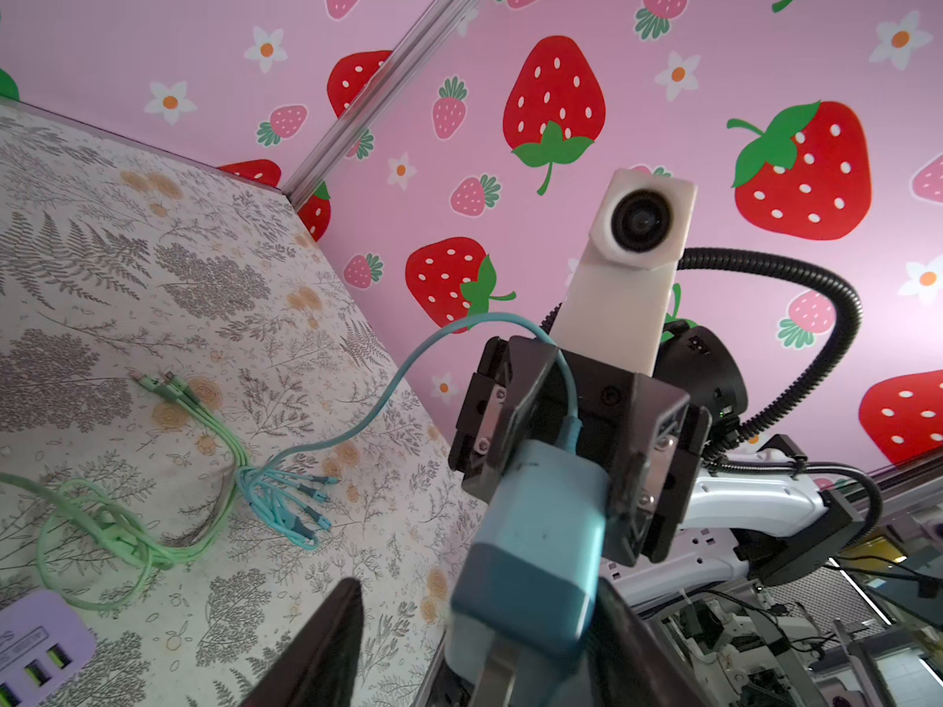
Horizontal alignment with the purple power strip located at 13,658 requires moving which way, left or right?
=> left
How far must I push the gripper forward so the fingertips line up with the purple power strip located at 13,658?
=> 6.3 cm
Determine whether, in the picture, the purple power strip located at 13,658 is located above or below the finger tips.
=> below
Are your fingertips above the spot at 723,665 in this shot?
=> yes
